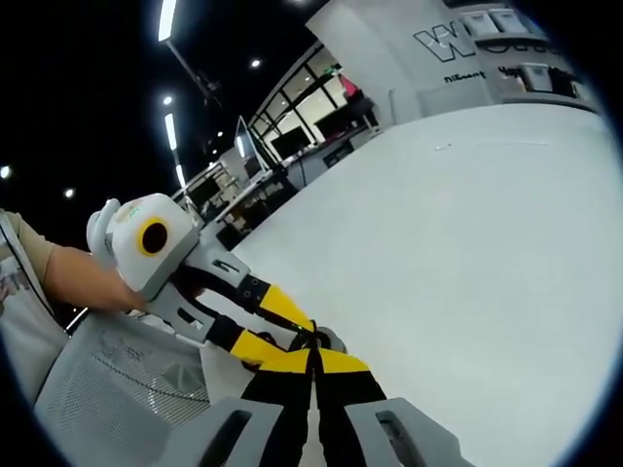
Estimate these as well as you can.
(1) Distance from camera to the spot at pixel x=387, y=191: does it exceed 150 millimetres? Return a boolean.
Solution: True
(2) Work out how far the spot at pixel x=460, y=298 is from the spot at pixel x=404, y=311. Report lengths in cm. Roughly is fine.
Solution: 5
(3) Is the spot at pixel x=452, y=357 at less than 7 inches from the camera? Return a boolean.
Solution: True
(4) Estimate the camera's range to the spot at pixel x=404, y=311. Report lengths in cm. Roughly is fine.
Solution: 14
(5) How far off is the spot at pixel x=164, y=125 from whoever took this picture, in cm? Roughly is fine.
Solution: 184
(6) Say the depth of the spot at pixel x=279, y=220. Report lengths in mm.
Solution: 531
